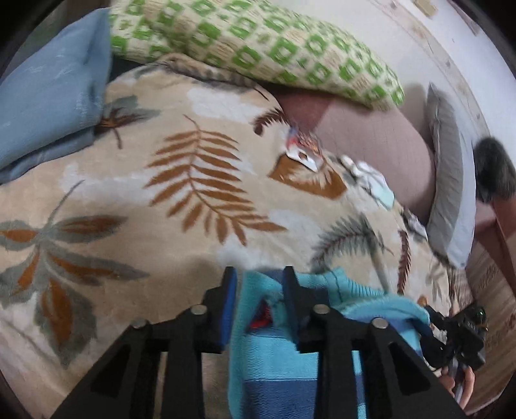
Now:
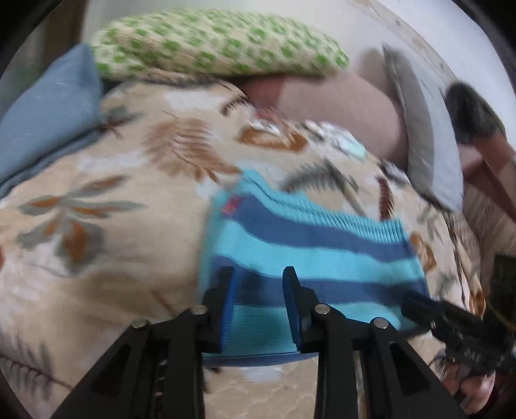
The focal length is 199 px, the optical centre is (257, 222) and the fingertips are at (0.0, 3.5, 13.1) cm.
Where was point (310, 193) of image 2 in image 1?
[343, 259]
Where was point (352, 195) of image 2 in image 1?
[381, 262]
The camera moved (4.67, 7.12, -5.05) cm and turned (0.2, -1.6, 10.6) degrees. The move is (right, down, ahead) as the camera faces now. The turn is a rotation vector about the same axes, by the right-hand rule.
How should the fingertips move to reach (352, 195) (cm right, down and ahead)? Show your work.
Same point in image 1: (381, 262)
Lens distortion: too large to triangulate
Estimated depth ≈ 30.2 cm
Right of the camera ≈ 15.9 cm
Down from the camera ≈ -4.4 cm
Offset = (right, down, depth) − fingertips = (15.9, -4.4, 30.2) − (0.0, 3.5, 13.1) = (15.9, -7.9, 17.1) cm
Between the fingers? no
